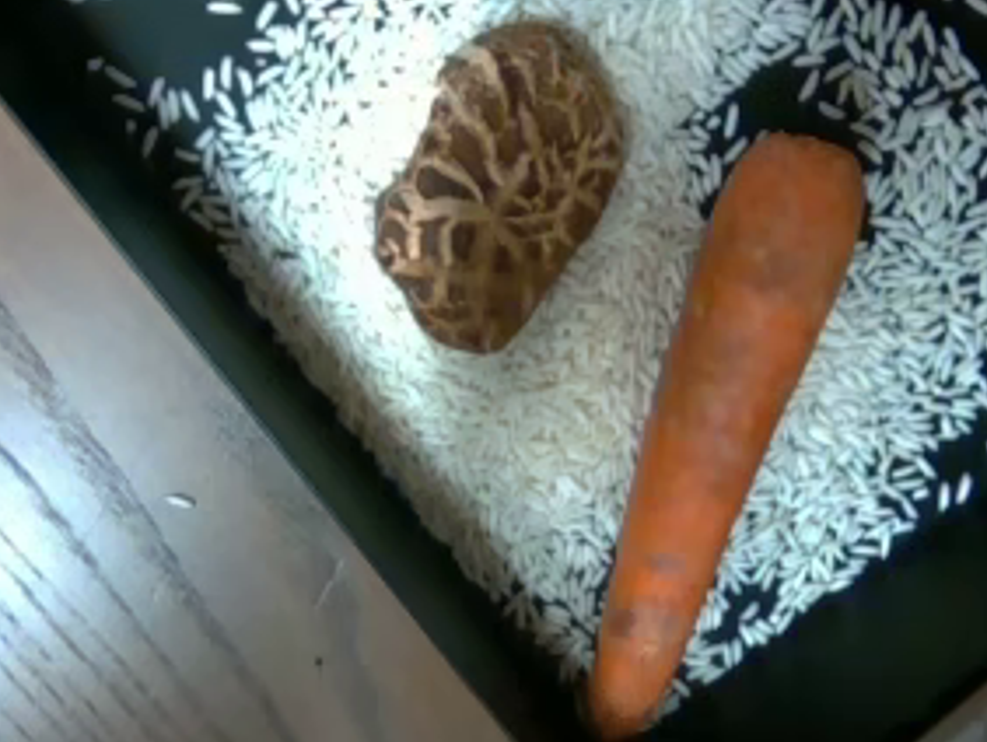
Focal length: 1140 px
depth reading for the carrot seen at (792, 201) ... 22 cm
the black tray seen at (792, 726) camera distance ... 26 cm
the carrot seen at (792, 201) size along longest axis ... 14 cm
